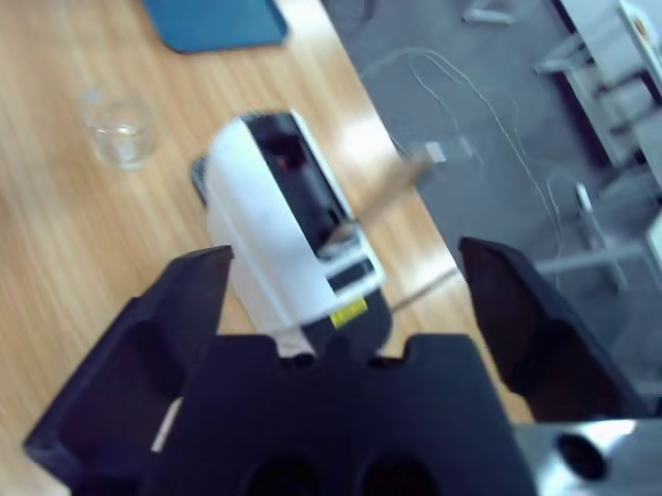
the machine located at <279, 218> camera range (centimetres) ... 26.8
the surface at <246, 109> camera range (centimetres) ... 51.4
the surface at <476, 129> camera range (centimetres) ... 207.6
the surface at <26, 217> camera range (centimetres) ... 35.0
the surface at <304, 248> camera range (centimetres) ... 26.6
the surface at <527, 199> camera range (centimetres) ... 214.5
